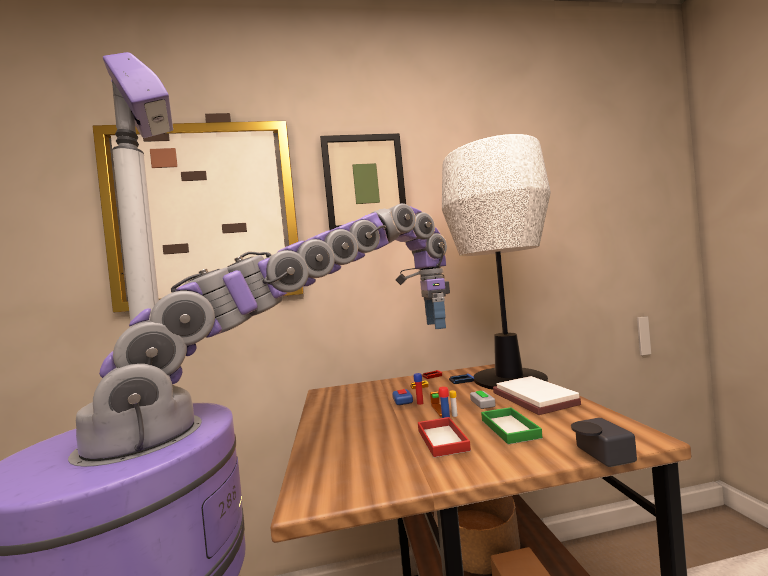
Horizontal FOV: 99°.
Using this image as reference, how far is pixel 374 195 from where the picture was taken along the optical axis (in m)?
1.488

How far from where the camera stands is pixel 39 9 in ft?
4.329

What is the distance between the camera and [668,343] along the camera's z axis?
68.46 inches

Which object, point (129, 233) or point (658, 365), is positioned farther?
point (658, 365)

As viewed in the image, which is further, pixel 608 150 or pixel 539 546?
pixel 608 150

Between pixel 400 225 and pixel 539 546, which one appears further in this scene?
pixel 539 546

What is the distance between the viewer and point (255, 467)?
4.728 ft

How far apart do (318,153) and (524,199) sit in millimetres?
920

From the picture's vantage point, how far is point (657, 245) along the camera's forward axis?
1728 millimetres

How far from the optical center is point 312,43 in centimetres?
147.3

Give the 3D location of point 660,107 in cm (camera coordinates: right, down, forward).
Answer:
(145.9, -95.2, 173.0)

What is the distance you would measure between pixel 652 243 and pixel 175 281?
232.1cm

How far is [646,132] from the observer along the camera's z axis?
171.8 cm

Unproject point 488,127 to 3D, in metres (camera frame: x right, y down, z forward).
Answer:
(0.508, -0.780, 1.593)

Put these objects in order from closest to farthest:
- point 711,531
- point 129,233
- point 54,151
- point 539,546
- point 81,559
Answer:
point 81,559 < point 129,233 < point 539,546 < point 54,151 < point 711,531

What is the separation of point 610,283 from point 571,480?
4.474ft

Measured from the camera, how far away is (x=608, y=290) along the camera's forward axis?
5.537 feet

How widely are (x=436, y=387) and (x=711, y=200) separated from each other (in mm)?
1775

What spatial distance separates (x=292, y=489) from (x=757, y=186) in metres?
2.261

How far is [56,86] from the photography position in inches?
52.31

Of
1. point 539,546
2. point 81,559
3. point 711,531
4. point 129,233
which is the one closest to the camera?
point 81,559

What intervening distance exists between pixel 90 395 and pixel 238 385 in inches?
22.75

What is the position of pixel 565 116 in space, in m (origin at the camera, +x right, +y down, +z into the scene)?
(0.914, -0.864, 1.651)
